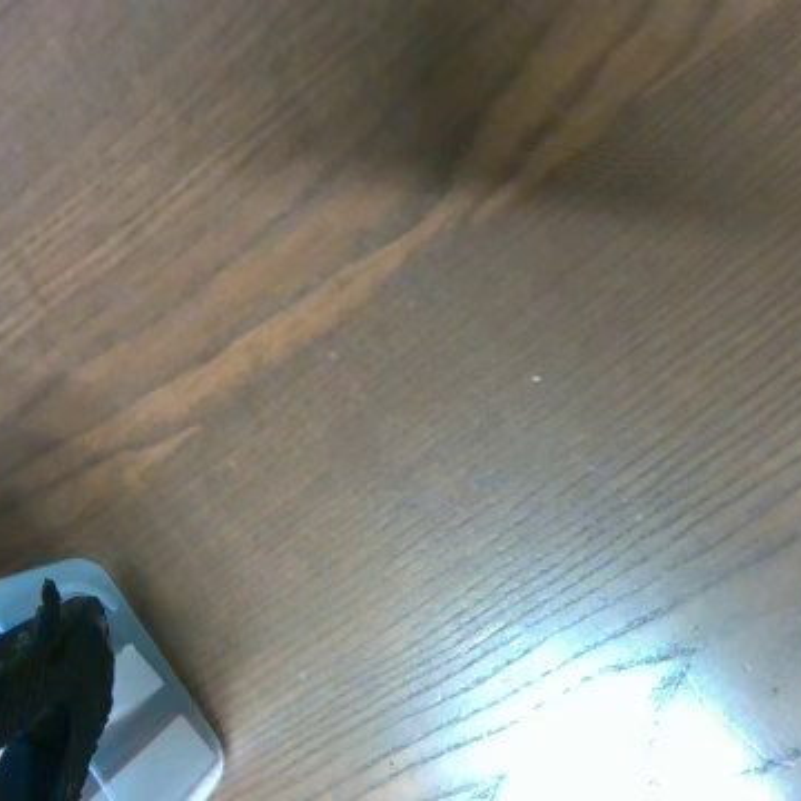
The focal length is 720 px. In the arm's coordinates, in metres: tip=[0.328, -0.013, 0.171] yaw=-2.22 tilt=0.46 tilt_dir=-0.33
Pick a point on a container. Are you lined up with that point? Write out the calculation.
Container: pixel (159, 748)
Going straight down, the gripper lands at: (542, 493)
Error right in the picture: about -0.143 m
Error up in the picture: about -0.096 m
Picture right, in the arm's axes = (cos(yaw), sin(yaw)) = (cos(-2.22), sin(-2.22)) = (-0.605, -0.797)
Picture up, in the arm's axes = (-sin(yaw), cos(yaw)) = (0.797, -0.605)
Move = error right * picture right + error up * picture up = -0.143 * (-0.605, -0.797) + (-0.096) * (0.797, -0.605) = (0.010, 0.172) m
Target = tip + move = (0.328, -0.013) + (0.010, 0.172) = (0.338, 0.159) m
Length of the move = sqrt(0.010^2 + 0.172^2) = 0.172 m
Lined up (within 0.02 m)? 0.172 >= 0.02, so no
